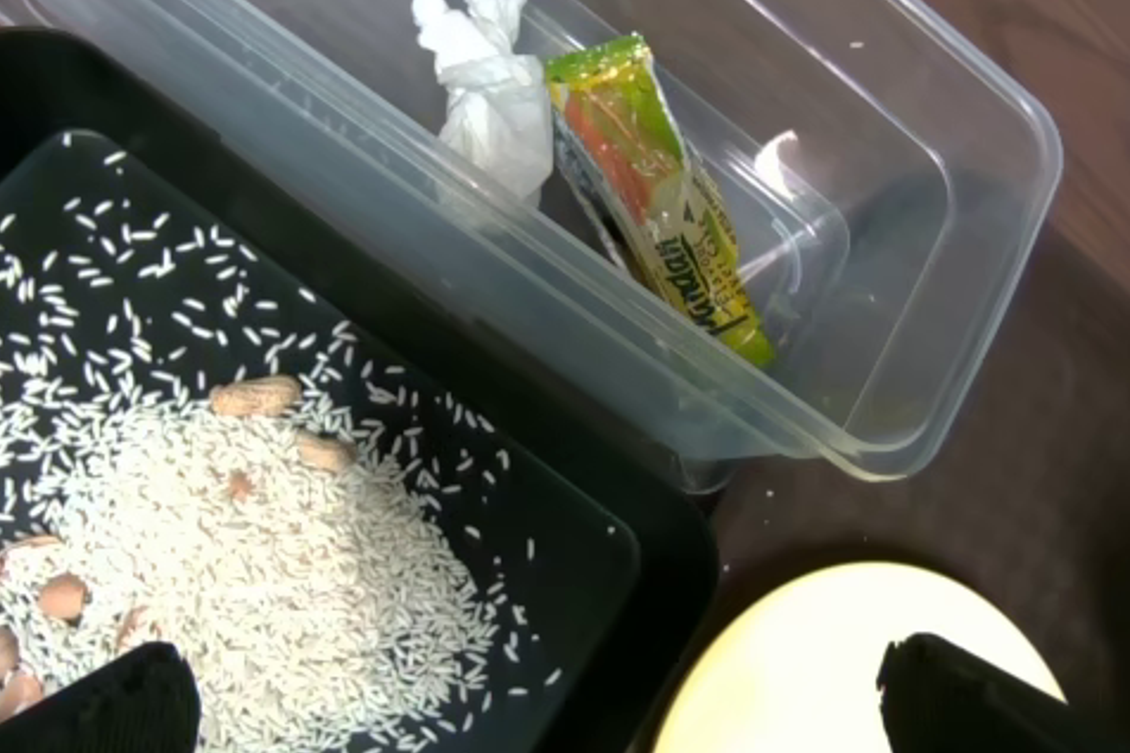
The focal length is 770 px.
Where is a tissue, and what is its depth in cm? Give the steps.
Location: (478, 98)
Endpoints: (446, 97), (542, 80)
Size in pixels = √((542 − 446)² + (97 − 80)²) = 97 px
True size ≈ 3.4 cm
Distance = focal length × true size / size in pixels = 770 × 3.4 / 97 = 27.0 cm
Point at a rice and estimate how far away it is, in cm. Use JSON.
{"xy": [219, 549], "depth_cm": 24.0}
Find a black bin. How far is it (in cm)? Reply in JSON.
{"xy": [585, 668], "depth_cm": 26.6}
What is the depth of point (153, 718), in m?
0.09
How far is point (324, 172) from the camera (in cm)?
22.0
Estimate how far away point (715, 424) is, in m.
0.23
